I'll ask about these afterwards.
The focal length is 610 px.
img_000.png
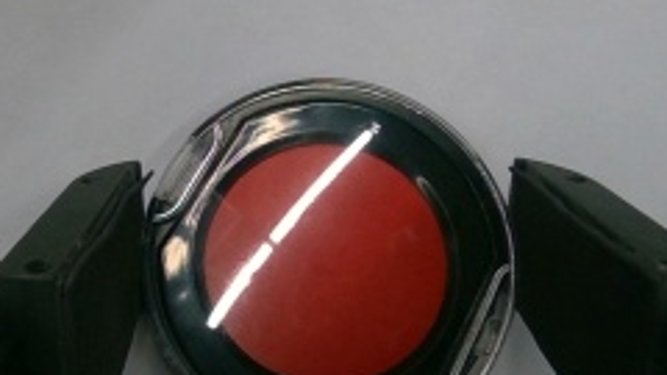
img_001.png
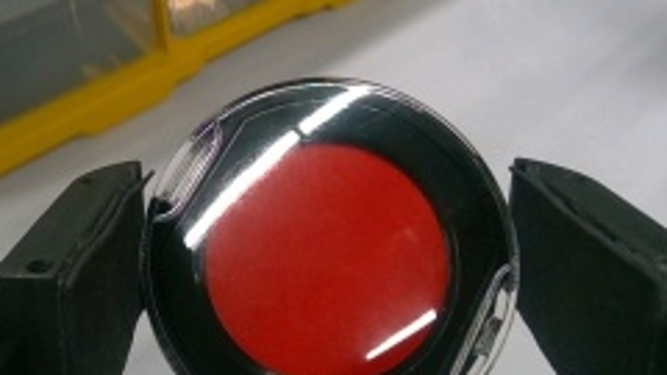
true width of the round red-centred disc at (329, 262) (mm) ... 34
